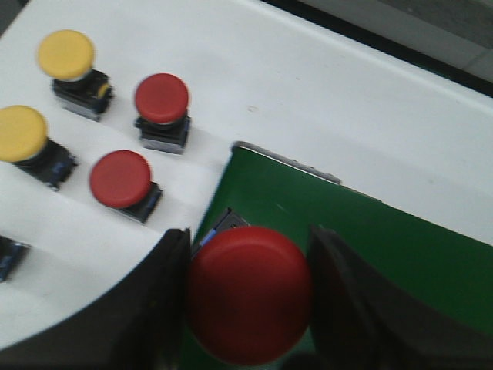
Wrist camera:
Which way does the yellow button at 23,126 slide in the picture if it's pulled away from the red button at 120,175, right or left?
a. right
b. left
b
Suppose a fan blew on the red button at 120,175 from the side that faces away from the centre of the picture. Which way would it get pushed, left or right?
a. right
b. left
a
With pixel columns counted from the left edge, is the yellow button at 23,126's column minus the centre column negative or positive?
a. negative
b. positive
a
